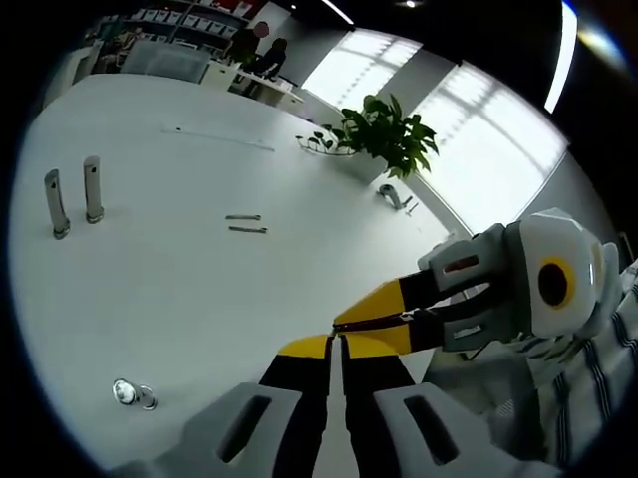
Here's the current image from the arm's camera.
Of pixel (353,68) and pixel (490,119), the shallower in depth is pixel (490,119).
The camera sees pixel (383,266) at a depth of 0.41 m.
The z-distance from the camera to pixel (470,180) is 1.89 m.
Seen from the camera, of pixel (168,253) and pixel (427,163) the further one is pixel (427,163).
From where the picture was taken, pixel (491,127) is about 1.60 m away.
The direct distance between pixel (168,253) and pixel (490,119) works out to 2.80 m.
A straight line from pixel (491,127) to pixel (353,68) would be 2.38 m long.
